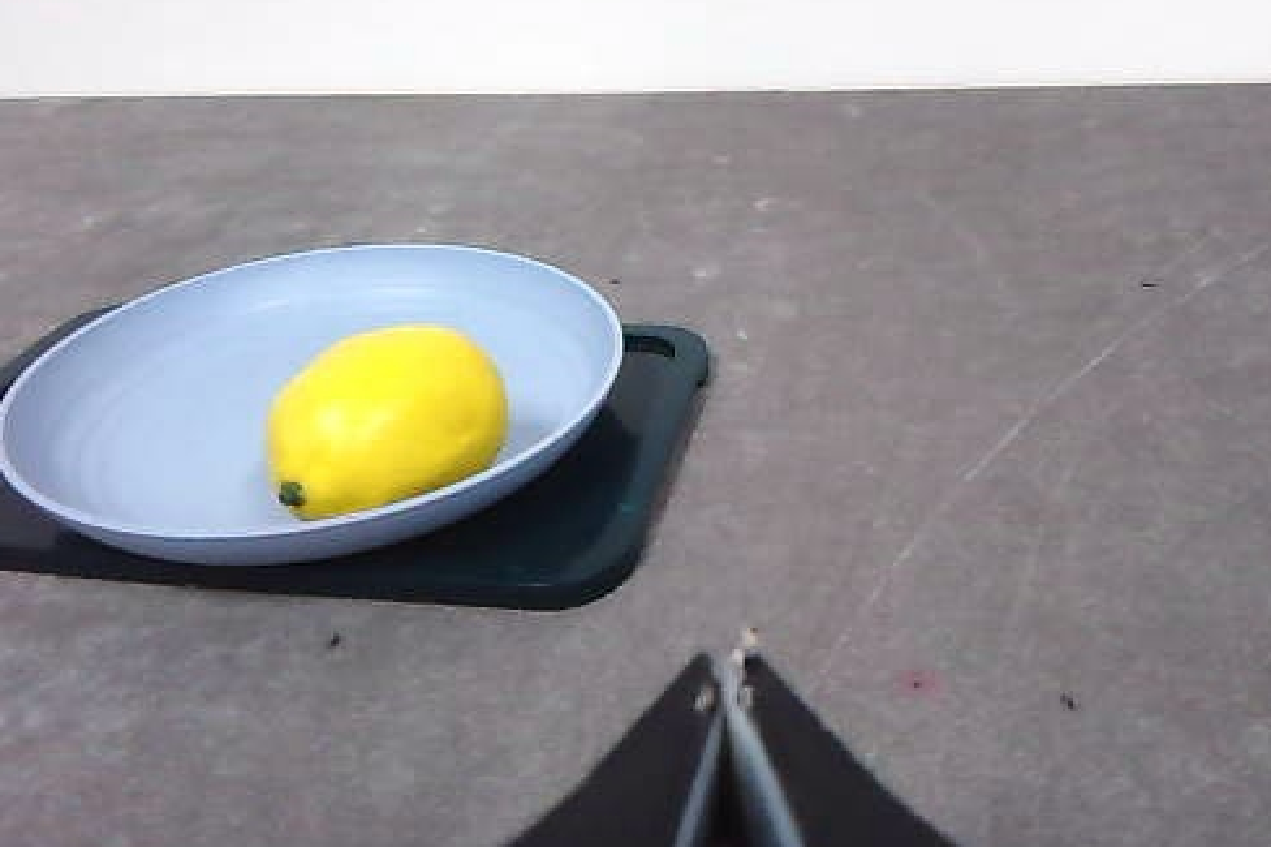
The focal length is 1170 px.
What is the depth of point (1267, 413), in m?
0.39
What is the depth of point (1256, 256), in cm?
49.4
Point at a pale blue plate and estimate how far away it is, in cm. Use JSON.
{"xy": [134, 410], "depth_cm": 40.5}
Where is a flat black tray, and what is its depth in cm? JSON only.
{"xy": [576, 519], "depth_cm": 35.6}
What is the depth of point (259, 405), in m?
0.42
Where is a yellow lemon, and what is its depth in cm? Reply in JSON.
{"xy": [389, 420], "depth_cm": 32.4}
